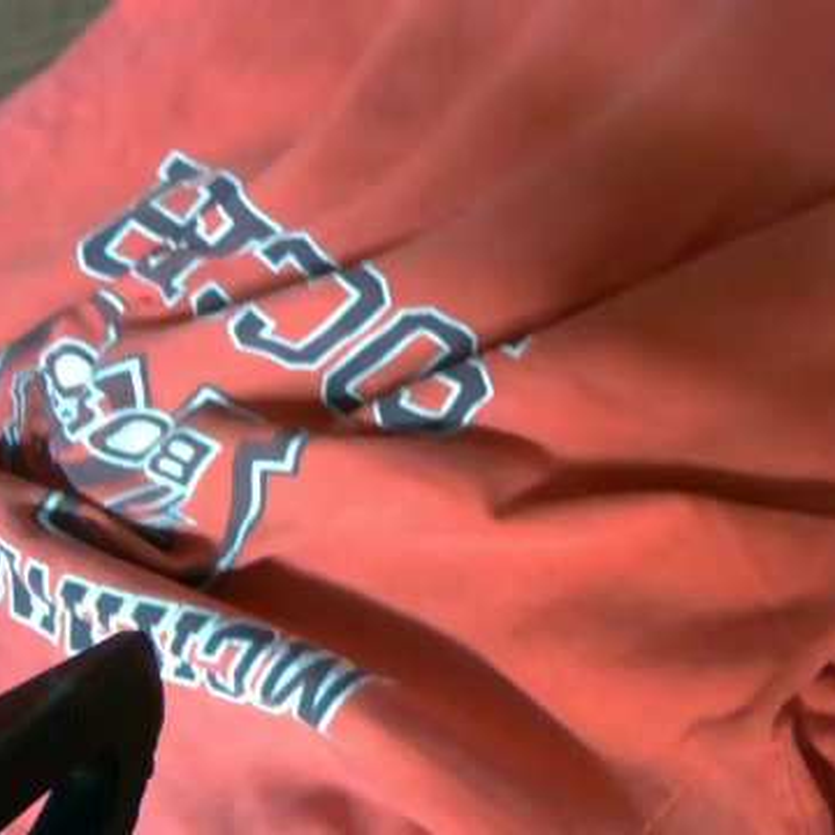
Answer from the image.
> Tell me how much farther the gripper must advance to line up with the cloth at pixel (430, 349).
Roughly 147 mm
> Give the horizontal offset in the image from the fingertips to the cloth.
Left: 30 mm
